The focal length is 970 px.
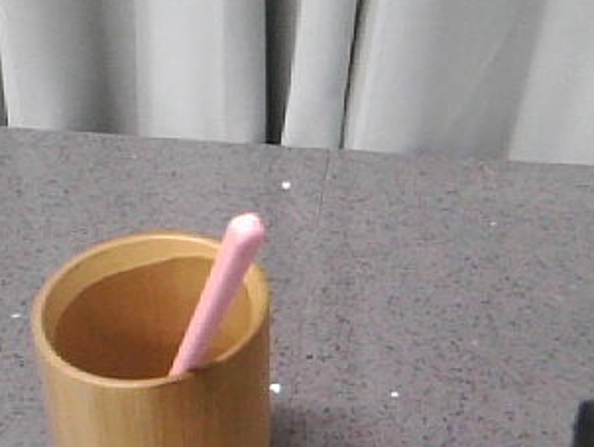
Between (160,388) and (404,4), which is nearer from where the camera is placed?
(160,388)

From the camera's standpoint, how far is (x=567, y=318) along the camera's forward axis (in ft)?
1.73

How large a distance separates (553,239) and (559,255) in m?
0.01

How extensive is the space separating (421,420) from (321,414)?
4.7 cm

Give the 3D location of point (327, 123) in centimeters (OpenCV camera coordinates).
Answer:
(2.1, -6.9, 66.2)

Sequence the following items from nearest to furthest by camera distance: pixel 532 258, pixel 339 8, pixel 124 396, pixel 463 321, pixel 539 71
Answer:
pixel 124 396, pixel 463 321, pixel 532 258, pixel 339 8, pixel 539 71

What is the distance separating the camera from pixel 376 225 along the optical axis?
59.3 centimetres

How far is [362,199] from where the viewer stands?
0.61 m

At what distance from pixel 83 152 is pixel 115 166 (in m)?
0.03

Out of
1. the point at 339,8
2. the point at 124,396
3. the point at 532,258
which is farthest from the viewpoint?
the point at 339,8

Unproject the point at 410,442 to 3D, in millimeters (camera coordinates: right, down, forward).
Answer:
(52, 101, 451)

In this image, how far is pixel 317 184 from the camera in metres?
0.63

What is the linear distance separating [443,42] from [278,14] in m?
0.11

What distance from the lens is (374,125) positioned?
656mm

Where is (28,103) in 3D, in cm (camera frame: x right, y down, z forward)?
(-19.0, -8.5, 67.8)

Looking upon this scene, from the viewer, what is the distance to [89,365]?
35.8cm

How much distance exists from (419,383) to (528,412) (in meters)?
0.05

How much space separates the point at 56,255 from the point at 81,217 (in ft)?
0.13

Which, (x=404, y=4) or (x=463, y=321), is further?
(x=404, y=4)

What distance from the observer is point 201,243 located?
35.6cm

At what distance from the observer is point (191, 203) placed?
60.7 cm

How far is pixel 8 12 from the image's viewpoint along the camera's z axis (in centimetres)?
63.7

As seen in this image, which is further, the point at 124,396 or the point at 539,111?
the point at 539,111
